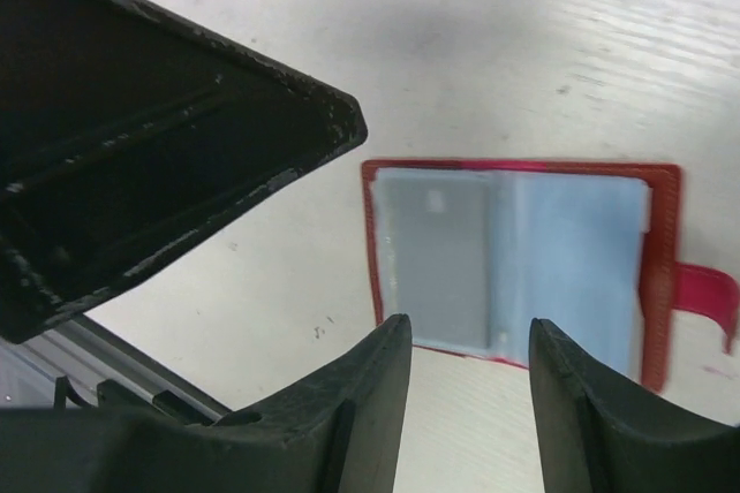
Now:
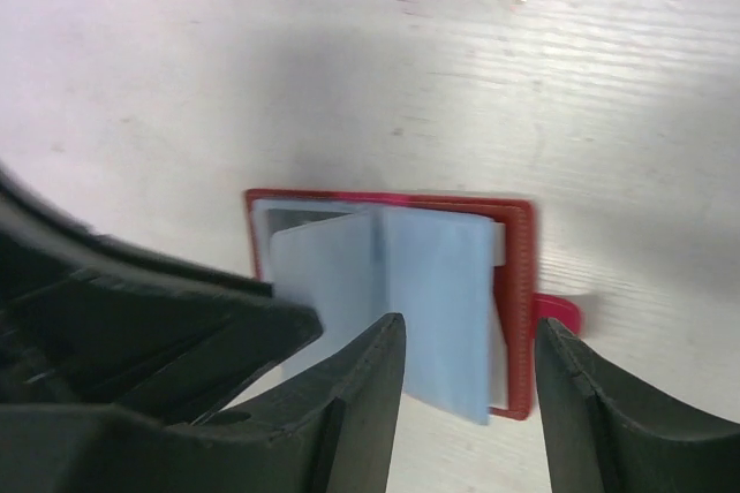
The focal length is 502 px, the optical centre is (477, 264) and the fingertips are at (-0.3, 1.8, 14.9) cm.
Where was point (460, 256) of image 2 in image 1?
[601, 222]
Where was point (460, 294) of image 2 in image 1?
[599, 260]
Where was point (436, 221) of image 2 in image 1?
[573, 188]
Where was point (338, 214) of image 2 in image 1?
[465, 182]
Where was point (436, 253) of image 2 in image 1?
[572, 220]
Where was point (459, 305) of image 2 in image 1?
[595, 266]
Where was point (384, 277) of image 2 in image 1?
[514, 242]
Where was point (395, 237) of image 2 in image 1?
[526, 204]
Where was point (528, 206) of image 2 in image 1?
[677, 170]
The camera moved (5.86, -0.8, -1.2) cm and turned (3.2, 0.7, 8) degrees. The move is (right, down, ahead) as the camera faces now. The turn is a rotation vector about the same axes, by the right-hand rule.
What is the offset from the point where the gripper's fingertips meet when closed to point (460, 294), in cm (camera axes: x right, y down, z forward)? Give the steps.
In image 1: (599, 260)
Lens distortion: small
Corrected for the turn = (599, 260) rotated by (-3.2, -0.7, -8) degrees = (593, 271)
Parallax in x = 593 − 460 = 133 px
Pixels from centre = 593 − 477 = 116 px
Depth = (focal length × move right − pixels from centre × move ahead) / parallax = (502 × 5.86 − 116 × (-1.2)) / 133 = (2941.72 − (-139.2)) / 133 = 3080.92 / 133 = 23.2 cm
Right of the camera = (x − centre x) × depth / focal length = (460 − 477) × 23.2 / 502 = -0.8 cm
Down from the camera = (y − centre y) × depth / focal length = (294 − 264) × 23.2 / 502 = 1.4 cm
Offset = (right, down, depth) − fingertips = (-0.8, 1.4, 23.2) − (-0.3, 1.8, 14.9) = (-0.5, -0.4, 8.3) cm
Would the fingertips close on that exact spot? no
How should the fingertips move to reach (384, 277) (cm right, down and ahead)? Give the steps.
In image 1: (514, 242)
Lens distortion: small
Corrected for the turn = (514, 242) rotated by (-3.2, -0.7, -8) degrees = (506, 265)
Parallax in x = 506 − 384 = 122 px
Pixels from centre = 506 − 477 = 29 px
Depth = (focal length × move right − pixels from centre × move ahead) / parallax = (502 × 5.86 − 29 × (-1.2)) / 122 = (2941.72 − (-34.8)) / 122 = 2976.52 / 122 = 24.4 cm
Right of the camera = (x − centre x) × depth / focal length = (384 − 477) × 24.4 / 502 = -4.5 cm
Down from the camera = (y − centre y) × depth / focal length = (277 − 264) × 24.4 / 502 = 0.6 cm
Offset = (right, down, depth) − fingertips = (-4.5, 0.6, 24.4) − (-0.3, 1.8, 14.9) = (-4.2, -1.2, 9.5) cm
Would the fingertips close on that exact spot? no
